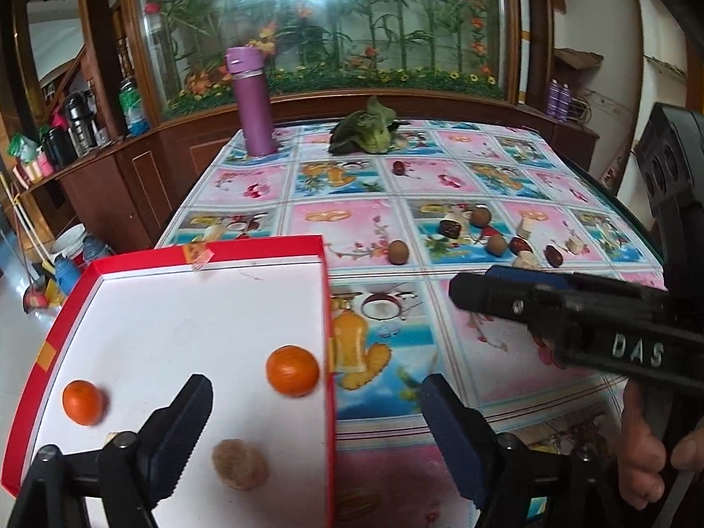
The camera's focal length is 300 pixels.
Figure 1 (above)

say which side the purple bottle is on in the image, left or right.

left

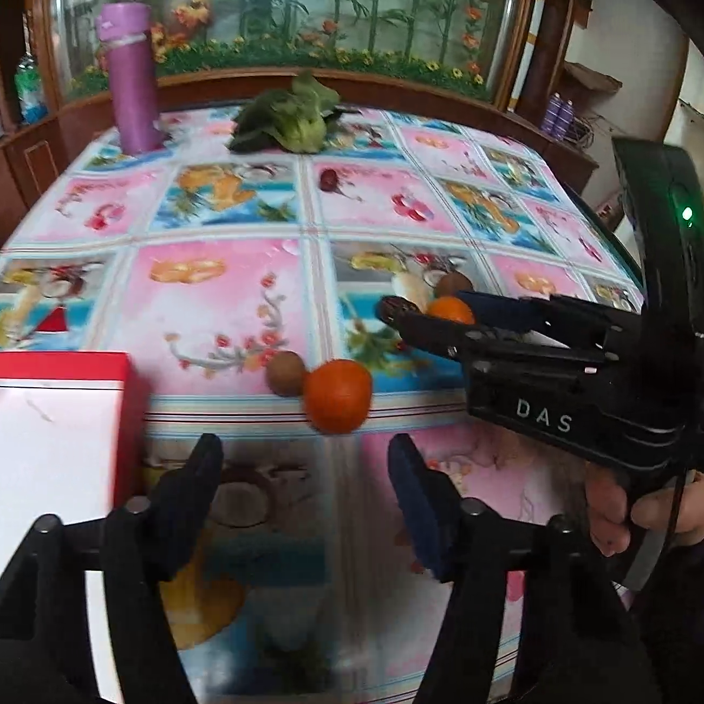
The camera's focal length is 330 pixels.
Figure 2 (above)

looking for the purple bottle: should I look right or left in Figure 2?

left

